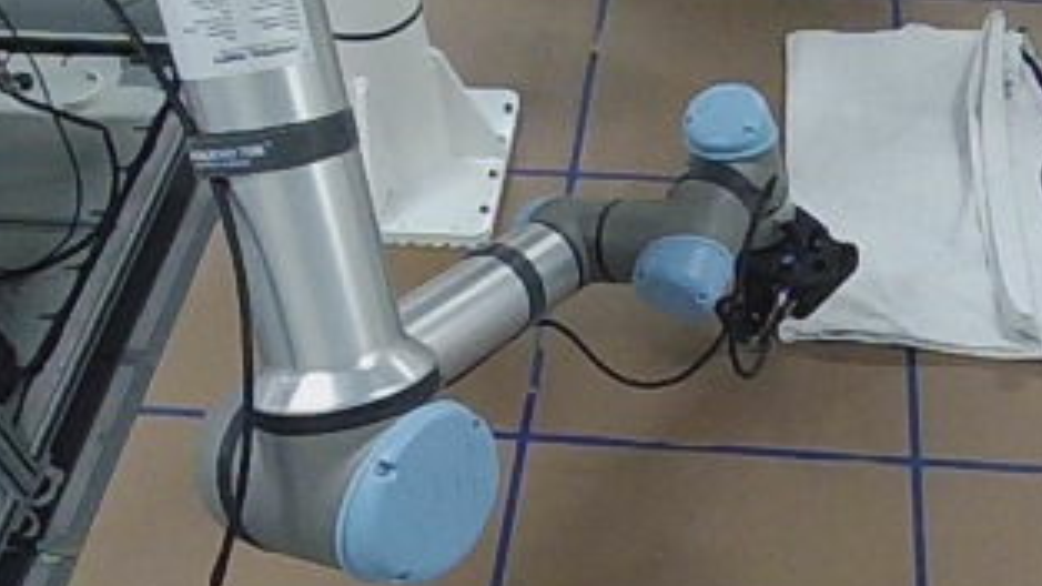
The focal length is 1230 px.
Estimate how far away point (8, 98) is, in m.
2.672
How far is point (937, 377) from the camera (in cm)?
131.0
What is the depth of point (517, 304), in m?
1.013
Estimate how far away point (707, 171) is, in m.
1.041
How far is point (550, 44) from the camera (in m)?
1.641
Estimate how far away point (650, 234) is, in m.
1.036
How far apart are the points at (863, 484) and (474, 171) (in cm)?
61.3
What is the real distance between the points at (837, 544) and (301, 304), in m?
0.632
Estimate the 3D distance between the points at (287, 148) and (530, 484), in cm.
59.6
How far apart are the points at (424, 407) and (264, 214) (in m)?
0.140
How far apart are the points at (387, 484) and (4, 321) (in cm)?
197.3
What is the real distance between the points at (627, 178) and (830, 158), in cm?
24.7
